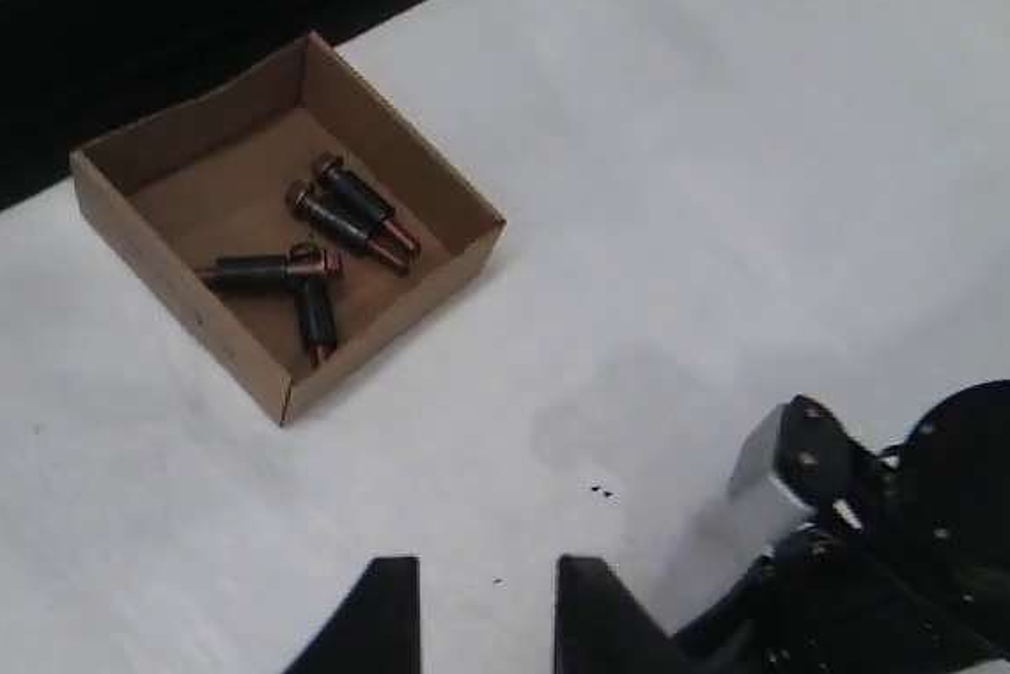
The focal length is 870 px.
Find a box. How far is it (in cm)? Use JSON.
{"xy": [376, 323], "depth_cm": 41.5}
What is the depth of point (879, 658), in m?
0.304
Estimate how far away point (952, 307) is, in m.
0.594
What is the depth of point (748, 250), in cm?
56.5
